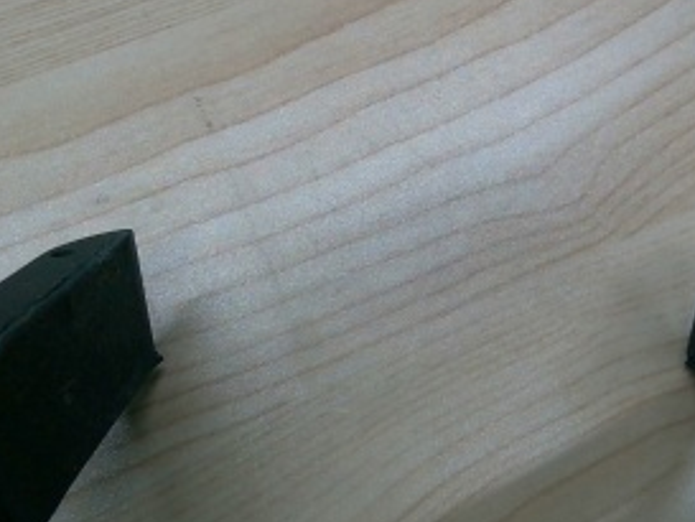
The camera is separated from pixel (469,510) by 4.4 in.
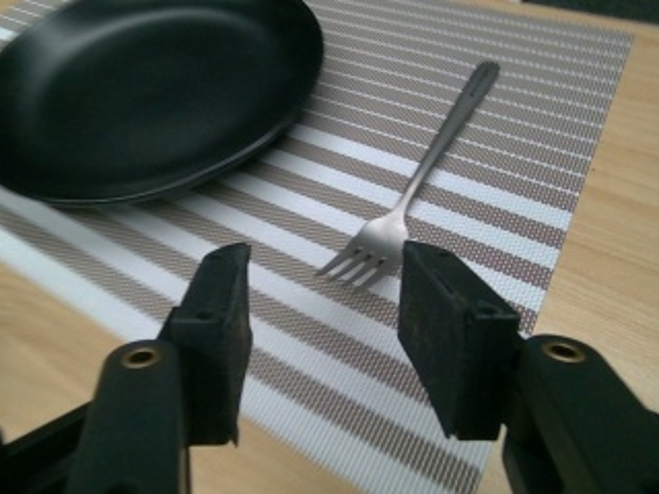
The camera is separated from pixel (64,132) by 9.8 in.
